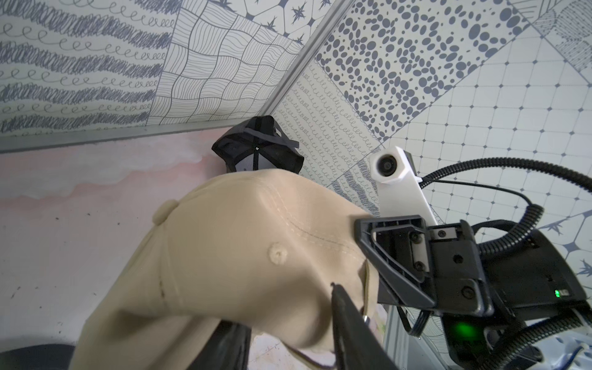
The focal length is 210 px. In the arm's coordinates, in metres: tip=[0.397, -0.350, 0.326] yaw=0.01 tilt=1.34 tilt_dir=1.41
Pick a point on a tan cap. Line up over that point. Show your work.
Tan cap: pixel (266, 276)
Spot straight below the gripper: (292, 297)
Gap right in the image ≈ -0.018 m
Gap up in the image ≈ 0.001 m
Image right, in the arm's axes = (cos(yaw), sin(yaw)) = (cos(0.01), sin(0.01)) = (1.000, 0.010)
Image up, in the arm's axes = (-sin(yaw), cos(yaw)) = (-0.010, 1.000)
Move = gap right × image right + gap up × image up = -0.018 × (1.000, 0.010) + 0.001 × (-0.010, 1.000) = (-0.018, 0.001) m
Goal = tip + move = (0.397, -0.350) + (-0.018, 0.001) = (0.379, -0.349) m
Distance to move = √((-0.018)² + 0.001²) = 0.018 m
Already lined up (within 0.02 m)? 0.018 < 0.02, so yes
